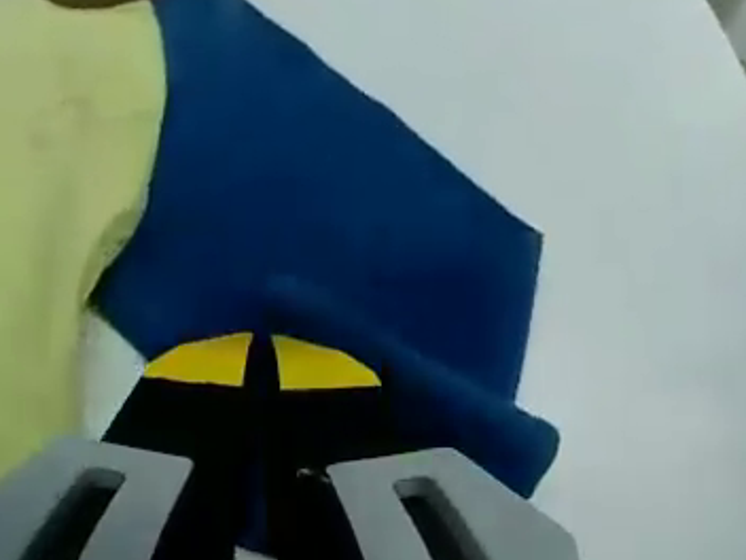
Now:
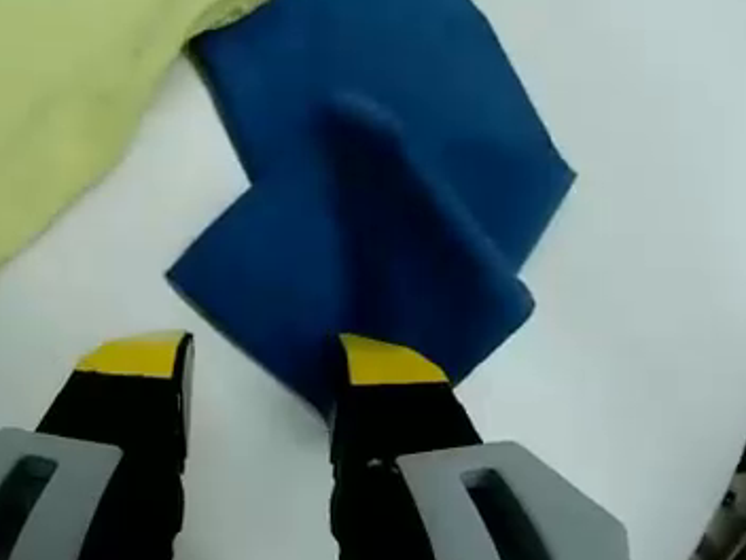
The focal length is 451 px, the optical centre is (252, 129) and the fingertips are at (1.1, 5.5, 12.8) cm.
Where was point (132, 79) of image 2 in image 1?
[48, 377]
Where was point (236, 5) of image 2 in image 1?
[118, 236]
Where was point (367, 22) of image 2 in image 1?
[265, 178]
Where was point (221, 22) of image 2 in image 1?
[111, 258]
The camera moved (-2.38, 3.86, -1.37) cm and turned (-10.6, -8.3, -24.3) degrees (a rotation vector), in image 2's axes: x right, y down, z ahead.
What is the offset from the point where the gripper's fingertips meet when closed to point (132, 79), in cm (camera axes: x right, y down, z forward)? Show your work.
Match in image 1: (48, 377)
Lens distortion: too large to triangulate
Depth ≈ 15.6 cm
Right of the camera ≈ -4.3 cm
Down from the camera ≈ -1.8 cm
From the fingertips = (right, down, depth) - fingertips = (-4.3, -1.8, 15.6) - (1.1, 5.5, 12.8) = (-5.4, -7.3, 2.8) cm
Would closing now pinch that exact spot? no
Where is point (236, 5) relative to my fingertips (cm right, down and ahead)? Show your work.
Match in image 1: (118, 236)
Lens distortion: small
Corrected for the turn = (118, 236) rotated by (10.6, 8.3, 24.3) degrees = (173, 103)
Disparity in y = 103 - 5 = 98 px
Pixels from centre = 103 - 129 = -26 px
Depth = (focal length * move down - pixels from centre * move ahead) / disparity = (451 * 3.86 - (-26) * (-1.37)) / 98 = (1740.86 - 35.62) / 98 = 1705.24 / 98 = 17.4 cm
Right of the camera = (x - centre x) * depth / focal length = (236 - 252) * 17.4 / 451 = -0.6 cm
Down from the camera = (y - centre y) * depth / focal length = (5 - 129) * 17.4 / 451 = -4.8 cm
From the fingertips = (right, down, depth) - fingertips = (-0.6, -4.8, 17.4) - (1.1, 5.5, 12.8) = (-1.7, -10.3, 4.6) cm
Would closing now pinch that exact spot? no
